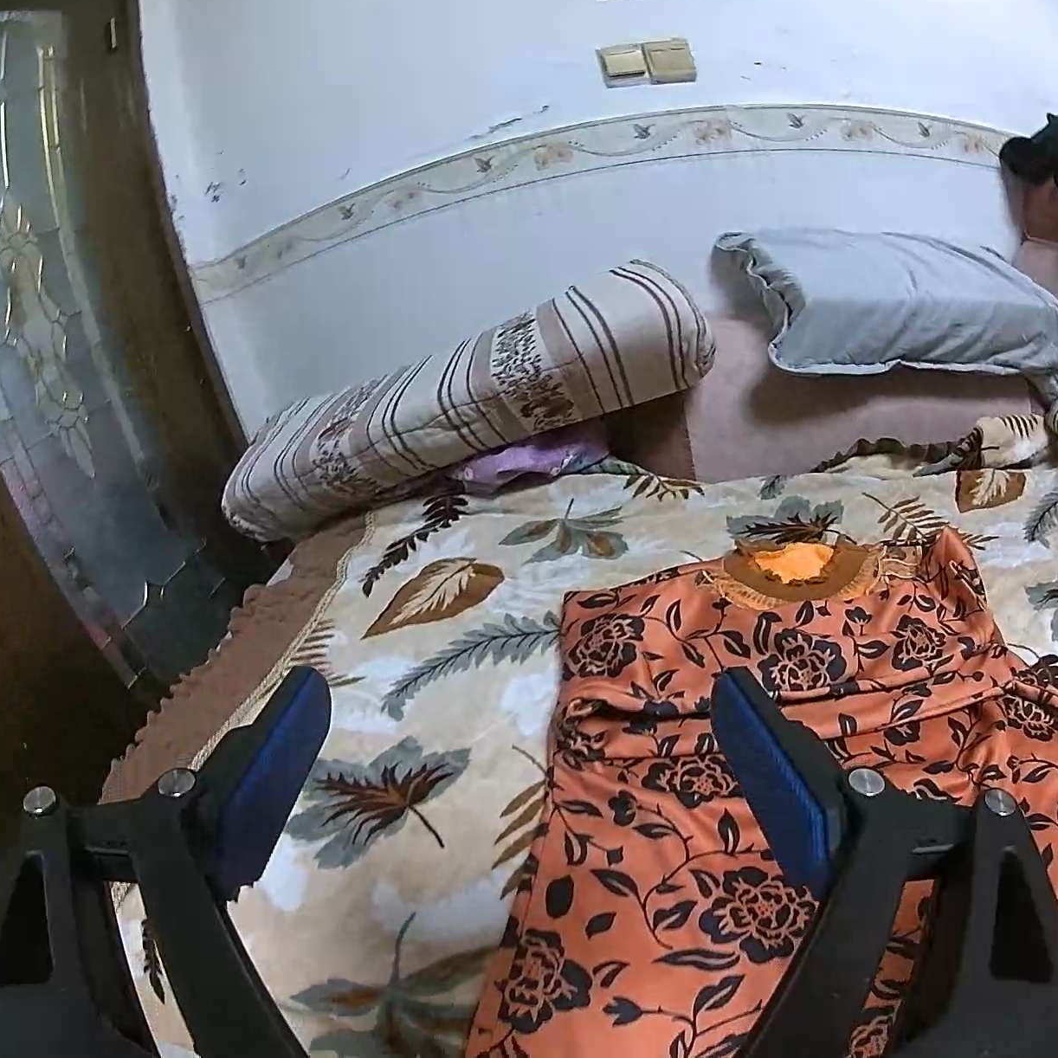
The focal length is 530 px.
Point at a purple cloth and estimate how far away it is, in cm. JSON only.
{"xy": [578, 446], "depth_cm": 72.7}
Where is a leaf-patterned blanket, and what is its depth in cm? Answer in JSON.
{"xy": [371, 926], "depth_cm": 27.3}
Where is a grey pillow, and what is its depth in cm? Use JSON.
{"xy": [848, 301], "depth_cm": 53.8}
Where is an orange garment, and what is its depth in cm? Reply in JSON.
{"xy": [655, 931], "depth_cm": 24.1}
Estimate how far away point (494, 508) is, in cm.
73.2
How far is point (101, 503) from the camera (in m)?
0.75
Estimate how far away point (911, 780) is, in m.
0.26
